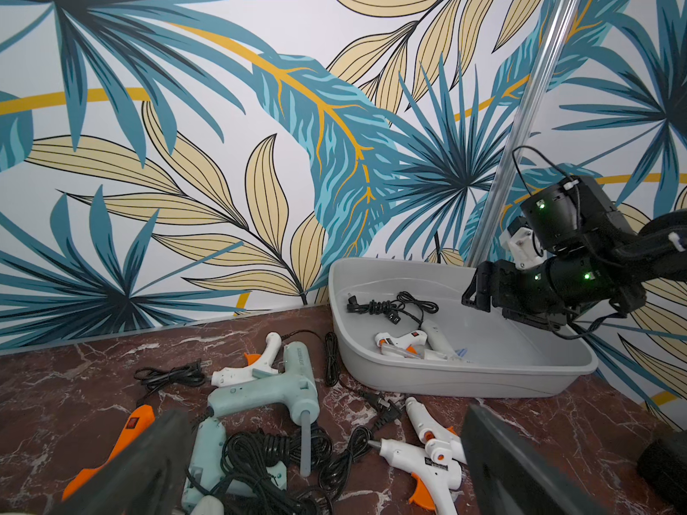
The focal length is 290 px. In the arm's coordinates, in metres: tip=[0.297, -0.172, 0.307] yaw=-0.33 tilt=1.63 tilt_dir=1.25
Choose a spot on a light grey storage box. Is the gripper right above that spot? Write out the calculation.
Light grey storage box: at (471, 380)
Where the gripper would land: below the picture
Offset right in the picture ~ 0.271 m
Offset up in the picture ~ 0.279 m
Picture right, in the arm's axes = (cos(yaw), sin(yaw)) = (cos(-0.33), sin(-0.33)) = (0.946, -0.324)
Picture up, in the arm's axes = (-sin(yaw), cos(yaw)) = (0.324, 0.946)
Move = offset right * picture right + offset up * picture up = 0.271 * (0.946, -0.324) + 0.279 * (0.324, 0.946) = (0.347, 0.176) m
Target = tip + move = (0.297, -0.172) + (0.347, 0.176) = (0.644, 0.004) m
Length of the move = sqrt(0.347**2 + 0.176**2) = 0.389 m
Lined up (within 0.02 m)? 0.389 >= 0.02, so no
